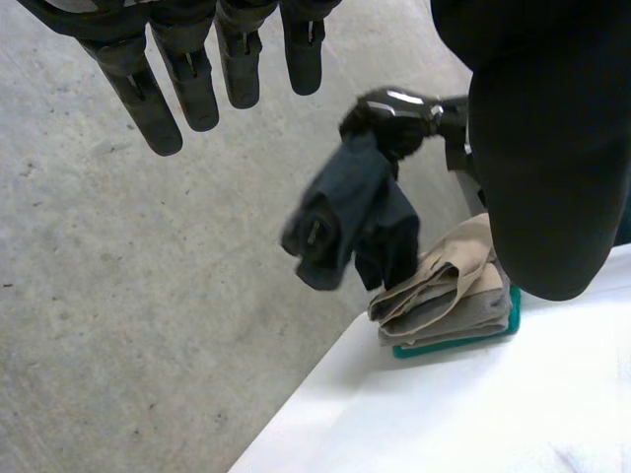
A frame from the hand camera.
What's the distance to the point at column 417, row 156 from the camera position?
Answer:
144.2 cm
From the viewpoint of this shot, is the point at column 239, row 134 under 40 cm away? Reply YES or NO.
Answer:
NO
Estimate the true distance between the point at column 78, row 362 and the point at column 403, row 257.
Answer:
48.5 cm
